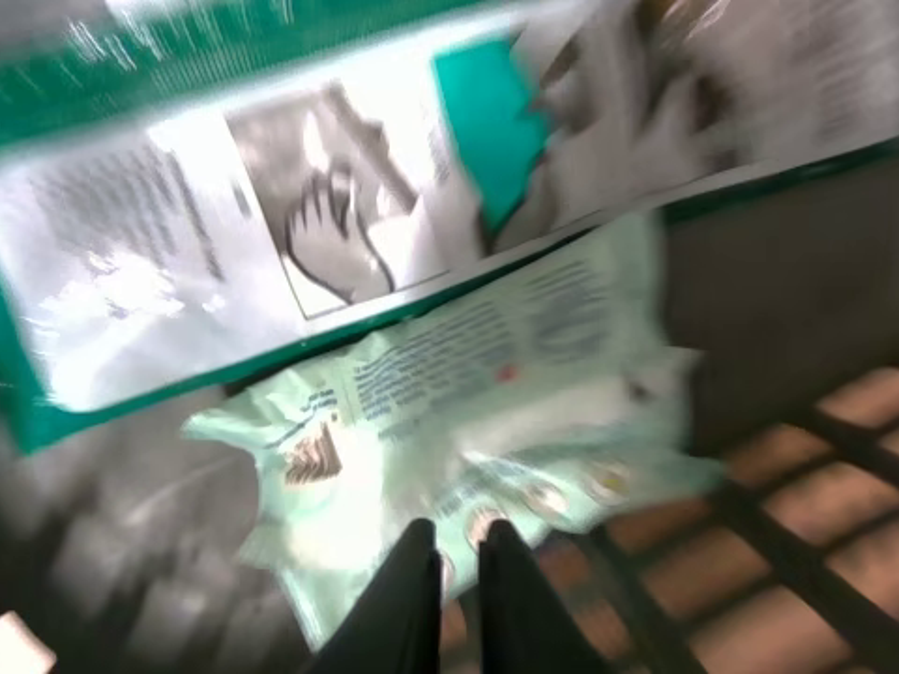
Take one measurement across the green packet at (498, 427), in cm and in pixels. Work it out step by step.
Real size ~ 12.6 cm
Opposite edges: (248, 541), (675, 348)
Apparent size = sqrt((675 - 248)**2 + (541 - 348)**2) = 469 px
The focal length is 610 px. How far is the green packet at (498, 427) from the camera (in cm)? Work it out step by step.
Distance from the camera = focal length * real size / apparent size = 610 * 12.6 / 469 = 16.4 cm
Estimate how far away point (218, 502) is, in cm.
16.8
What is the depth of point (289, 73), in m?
0.137
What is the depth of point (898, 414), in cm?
16.0
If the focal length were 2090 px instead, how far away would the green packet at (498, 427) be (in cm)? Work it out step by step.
Distance from the camera = focal length * real size / apparent size = 2090 * 12.6 / 469 = 56.1 cm
